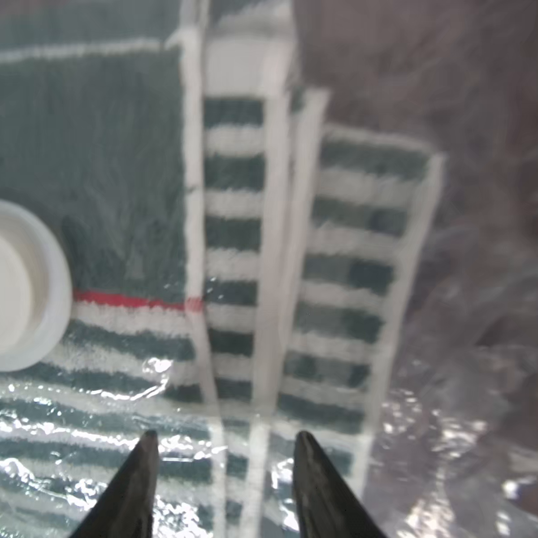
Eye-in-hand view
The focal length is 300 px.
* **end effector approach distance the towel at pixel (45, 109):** 3 cm.
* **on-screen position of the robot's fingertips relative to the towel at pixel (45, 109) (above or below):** Below.
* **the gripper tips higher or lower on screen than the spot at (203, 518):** Higher.
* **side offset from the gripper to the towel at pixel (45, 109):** Left by 5 cm.
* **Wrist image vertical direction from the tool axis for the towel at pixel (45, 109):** Up.
